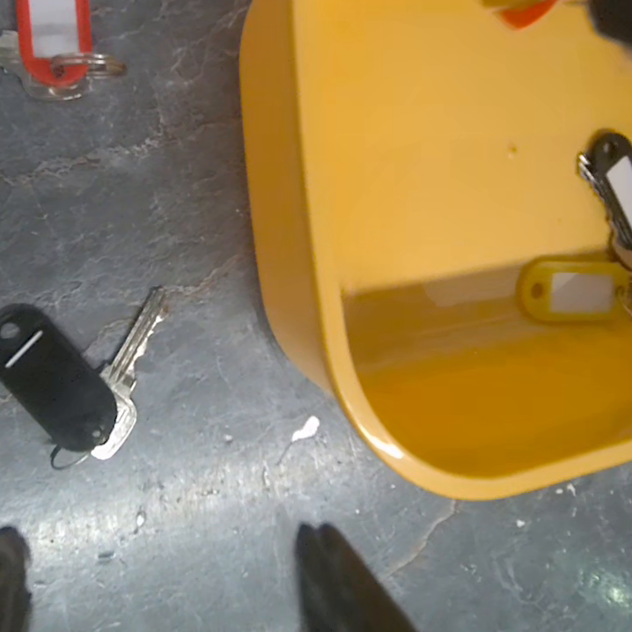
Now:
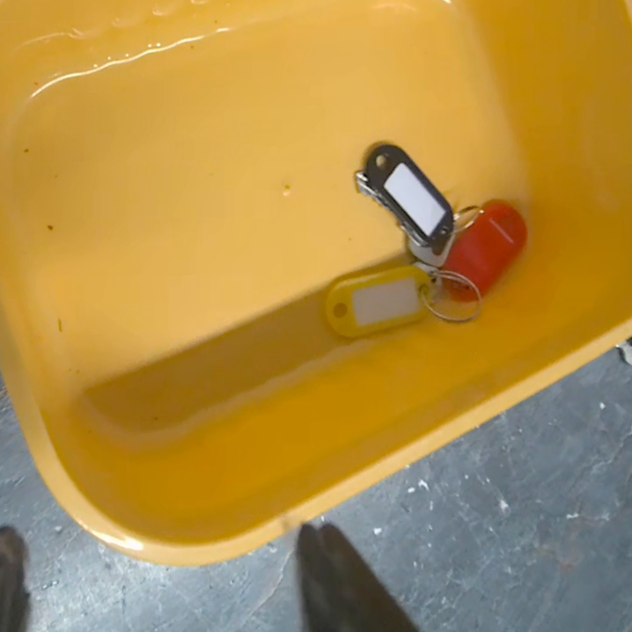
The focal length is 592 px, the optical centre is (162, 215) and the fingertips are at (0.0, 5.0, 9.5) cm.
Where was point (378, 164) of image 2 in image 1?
[604, 151]
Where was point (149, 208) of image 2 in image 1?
[382, 133]
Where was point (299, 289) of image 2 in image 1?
[502, 258]
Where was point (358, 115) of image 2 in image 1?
[593, 97]
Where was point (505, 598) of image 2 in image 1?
[621, 623]
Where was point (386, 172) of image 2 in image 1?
[610, 162]
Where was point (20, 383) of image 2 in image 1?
[292, 259]
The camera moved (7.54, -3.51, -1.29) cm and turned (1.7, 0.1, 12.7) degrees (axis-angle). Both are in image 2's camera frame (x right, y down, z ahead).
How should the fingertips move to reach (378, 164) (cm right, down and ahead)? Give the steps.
Same point in image 1: (604, 151)
Lens distortion: small
Without the rotation = (604, 151) rotated by (-1.7, -0.1, -12.7) degrees = (577, 74)
Shift in x = 577 - 378 = 199 px
Pixels from centre = 577 - 162 = 415 px
Depth = (focal length * move right - pixels from centre * move ahead) / shift = (592 * 7.54 - 415 * (-1.29)) / 199 = (4463.68 - (-535.35)) / 199 = 4999.03 / 199 = 25.1 cm
Right of the camera: about 9.2 cm
Down from the camera: about -2.0 cm
From the fingertips = (right, down, depth) - fingertips = (9.2, -2.0, 25.1) - (0.0, 5.0, 9.5) = (9.2, -7.0, 15.6) cm
Between the fingers? no
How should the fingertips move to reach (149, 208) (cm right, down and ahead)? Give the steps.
Same point in image 1: (382, 133)
Lens distortion: small
Without the rotation = (382, 133) rotated by (-1.7, -0.1, -12.7) degrees = (358, 105)
Shift in x = 358 - 149 = 209 px
Pixels from centre = 358 - 162 = 196 px
Depth = (focal length * move right - pixels from centre * move ahead) / shift = (592 * 7.54 - 196 * (-1.29)) / 209 = (4463.68 - (-252.84)) / 209 = 4716.52 / 209 = 22.6 cm
Right of the camera = (x - centre x) * depth / focal length = (149 - 162) * 22.6 / 592 = -0.5 cm
Down from the camera = (y - centre y) * depth / focal length = (208 - 215) * 22.6 / 592 = -0.3 cm
From the fingertips = (right, down, depth) - fingertips = (-0.5, -0.3, 22.6) - (0.0, 5.0, 9.5) = (-0.5, -5.3, 13.1) cm
Between the fingers? no
